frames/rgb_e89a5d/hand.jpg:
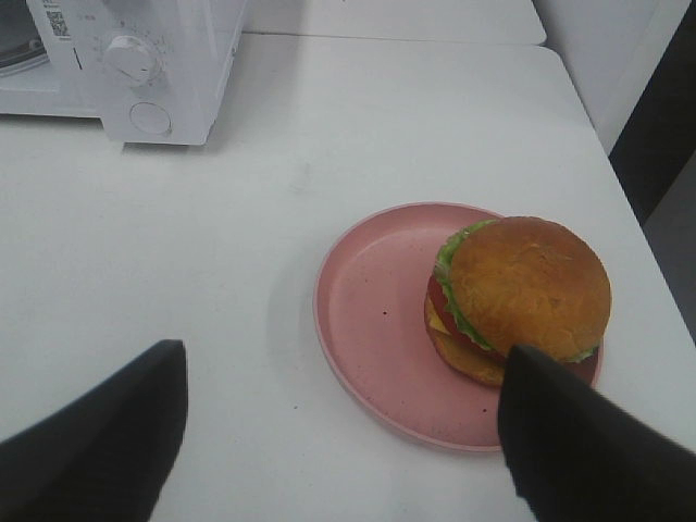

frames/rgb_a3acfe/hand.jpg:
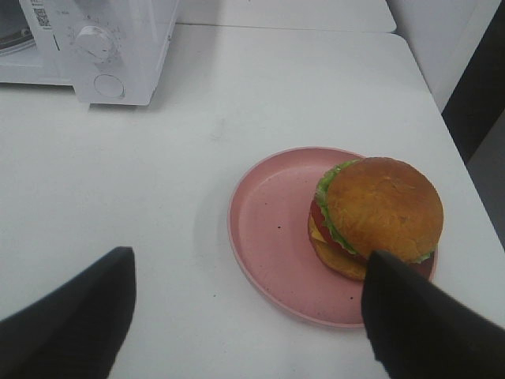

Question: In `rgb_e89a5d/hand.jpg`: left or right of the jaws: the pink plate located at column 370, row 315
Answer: right

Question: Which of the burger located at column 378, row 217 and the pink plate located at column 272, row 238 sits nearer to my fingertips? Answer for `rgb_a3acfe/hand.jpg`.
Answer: the burger

